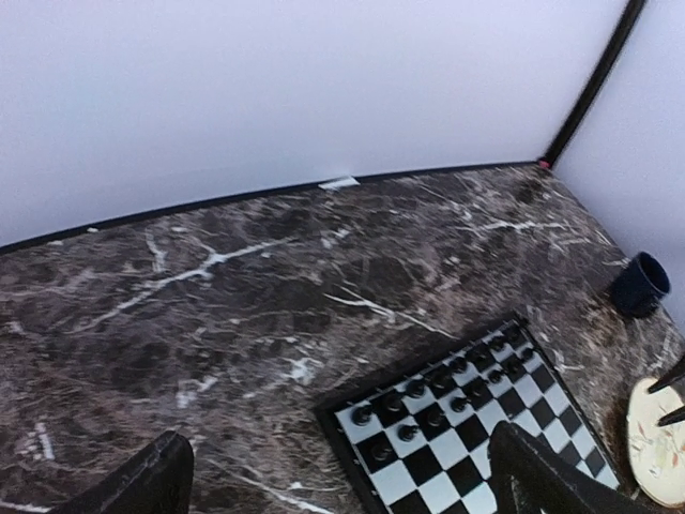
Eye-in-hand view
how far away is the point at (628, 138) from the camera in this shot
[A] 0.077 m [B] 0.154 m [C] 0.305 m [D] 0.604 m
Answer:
D
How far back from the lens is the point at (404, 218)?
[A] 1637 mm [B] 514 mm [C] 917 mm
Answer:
B
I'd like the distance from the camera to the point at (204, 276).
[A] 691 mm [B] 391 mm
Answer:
B
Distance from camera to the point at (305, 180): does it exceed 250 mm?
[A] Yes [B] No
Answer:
A
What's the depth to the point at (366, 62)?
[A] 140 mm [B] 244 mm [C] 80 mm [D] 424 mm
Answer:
D
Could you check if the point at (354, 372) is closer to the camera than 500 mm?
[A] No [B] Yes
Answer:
B
